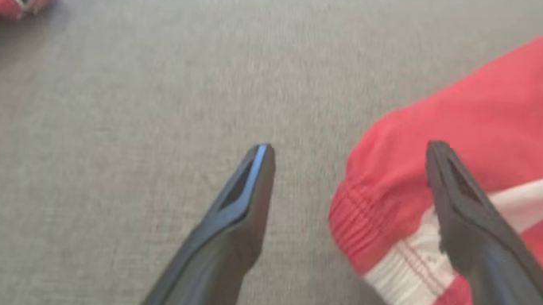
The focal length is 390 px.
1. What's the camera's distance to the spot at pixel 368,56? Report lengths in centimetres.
23.8cm
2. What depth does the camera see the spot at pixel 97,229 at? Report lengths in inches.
6.5in
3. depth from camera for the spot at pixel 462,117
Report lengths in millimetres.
151mm
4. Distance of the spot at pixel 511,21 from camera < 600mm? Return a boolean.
True
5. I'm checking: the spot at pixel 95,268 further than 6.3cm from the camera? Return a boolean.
True
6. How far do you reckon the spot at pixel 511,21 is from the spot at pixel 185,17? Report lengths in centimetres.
26.0cm
